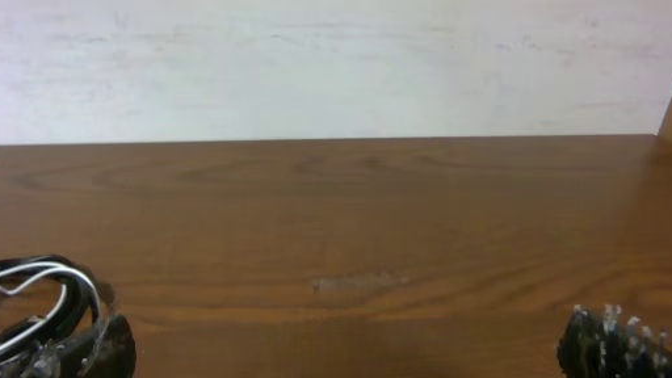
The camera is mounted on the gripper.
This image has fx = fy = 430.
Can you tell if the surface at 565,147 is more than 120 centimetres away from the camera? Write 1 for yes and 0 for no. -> 0
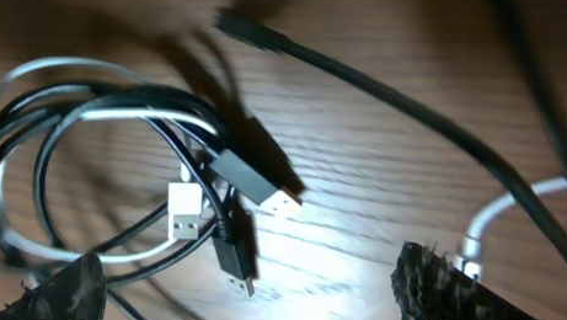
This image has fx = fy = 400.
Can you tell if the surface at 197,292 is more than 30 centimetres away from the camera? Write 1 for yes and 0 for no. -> 0
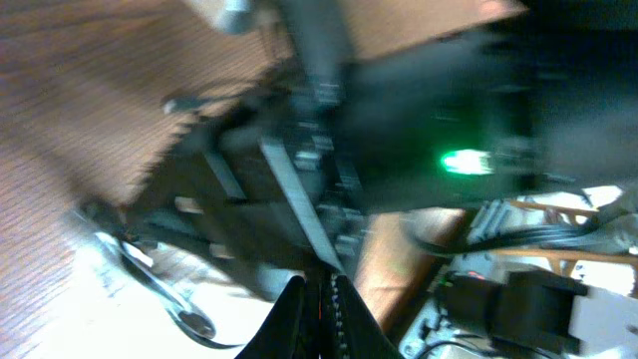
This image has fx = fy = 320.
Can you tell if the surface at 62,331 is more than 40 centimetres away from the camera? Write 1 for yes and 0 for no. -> 0
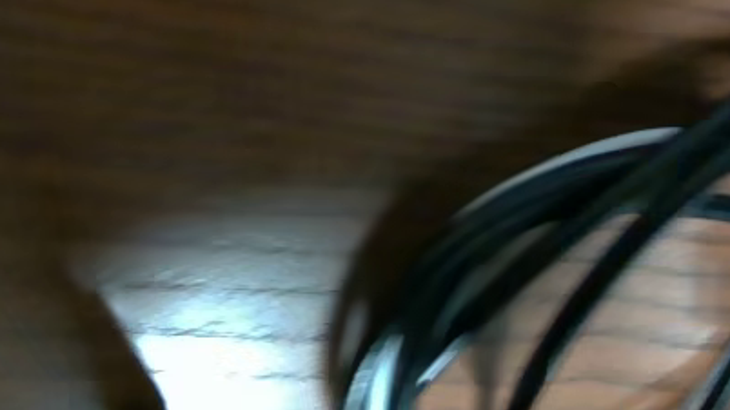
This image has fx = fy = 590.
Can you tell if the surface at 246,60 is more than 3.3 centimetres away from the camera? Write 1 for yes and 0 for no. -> 1
